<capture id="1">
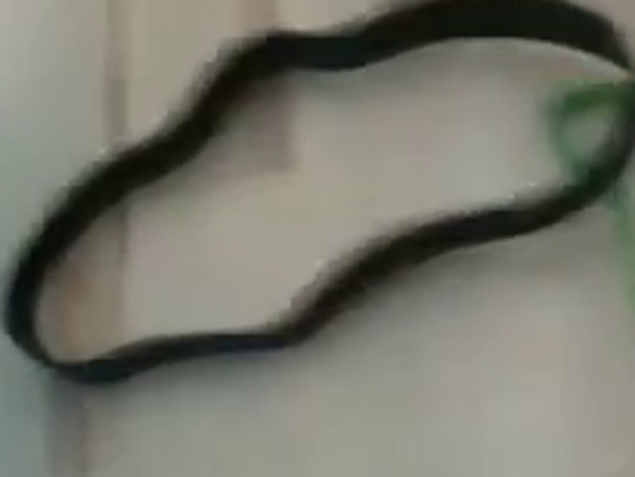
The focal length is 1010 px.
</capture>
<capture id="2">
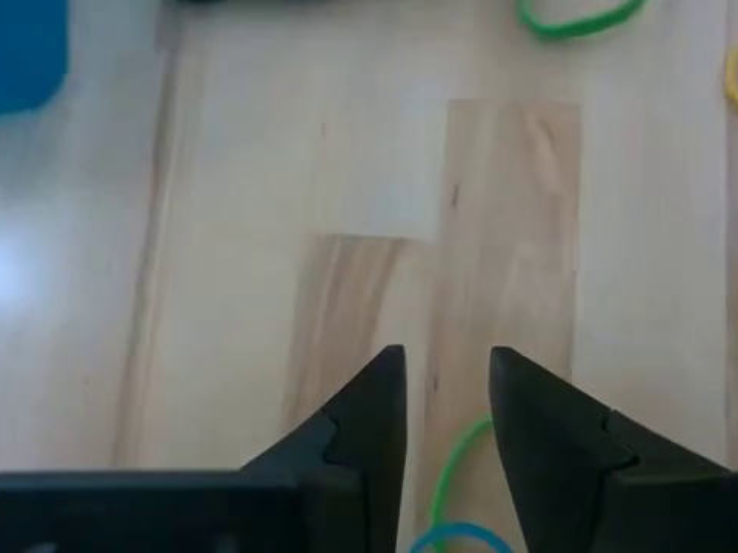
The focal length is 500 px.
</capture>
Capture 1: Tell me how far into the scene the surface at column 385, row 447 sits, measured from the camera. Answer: around 8.2 inches
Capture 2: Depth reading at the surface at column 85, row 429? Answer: around 6.8 inches
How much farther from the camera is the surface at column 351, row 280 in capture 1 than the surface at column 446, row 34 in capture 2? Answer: 1.8 inches
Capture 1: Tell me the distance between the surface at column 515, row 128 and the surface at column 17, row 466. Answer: around 5.4 inches
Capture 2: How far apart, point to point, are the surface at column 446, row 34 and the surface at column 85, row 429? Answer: around 7.1 inches
